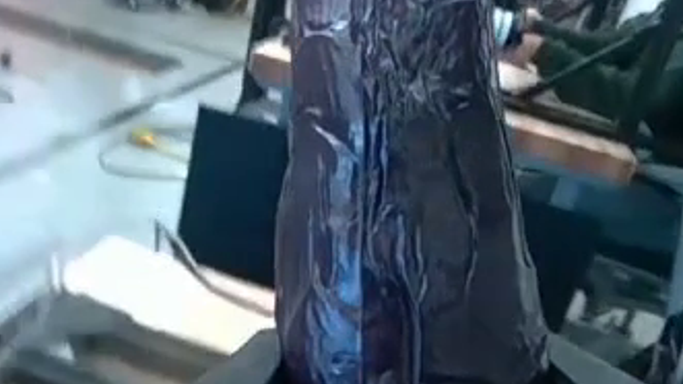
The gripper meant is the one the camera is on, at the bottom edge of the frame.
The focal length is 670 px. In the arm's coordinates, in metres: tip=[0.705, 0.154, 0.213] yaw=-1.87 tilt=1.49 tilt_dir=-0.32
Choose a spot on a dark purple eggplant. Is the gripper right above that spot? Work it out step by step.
Dark purple eggplant: at (407, 224)
Where the gripper would land: (412, 365)
Error right in the image ~ -0.010 m
Error up in the image ~ -0.012 m, after correcting for the viewing angle (in raw pixels, the point is above the landing spot)
Image right, in the arm's axes = (cos(yaw), sin(yaw)) = (cos(-1.87), sin(-1.87)) = (-0.295, -0.956)
Image up, in the arm's axes = (-sin(yaw), cos(yaw)) = (0.956, -0.295)
Move = error right * image right + error up * image up = -0.010 * (-0.295, -0.956) + (-0.012) * (0.956, -0.295) = (-0.009, 0.013) m
Target = tip + move = (0.705, 0.154) + (-0.009, 0.013) = (0.696, 0.167) m
Distance to move = sqrt((-0.009)**2 + 0.013**2) = 0.016 m
Lined up (within 0.02 m)? 0.016 < 0.02, so yes
